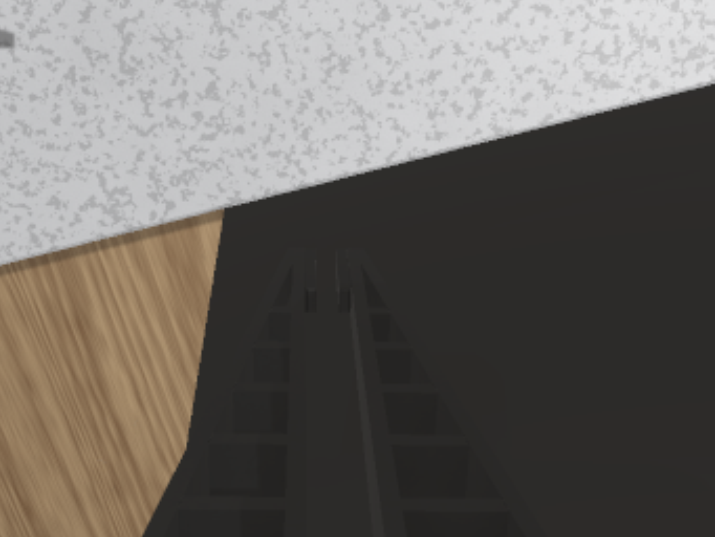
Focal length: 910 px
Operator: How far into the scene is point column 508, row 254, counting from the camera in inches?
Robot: Approx. 30.1 inches
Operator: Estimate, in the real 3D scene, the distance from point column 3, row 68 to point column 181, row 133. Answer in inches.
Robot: Approx. 2.4 inches
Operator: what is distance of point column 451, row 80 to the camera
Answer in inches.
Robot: Approx. 12.0 inches
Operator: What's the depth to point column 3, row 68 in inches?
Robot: Approx. 11.5 inches
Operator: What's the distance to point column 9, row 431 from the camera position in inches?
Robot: Approx. 48.2 inches
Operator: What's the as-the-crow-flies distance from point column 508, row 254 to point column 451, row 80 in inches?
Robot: Approx. 18.5 inches
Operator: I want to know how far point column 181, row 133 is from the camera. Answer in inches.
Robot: Approx. 12.0 inches
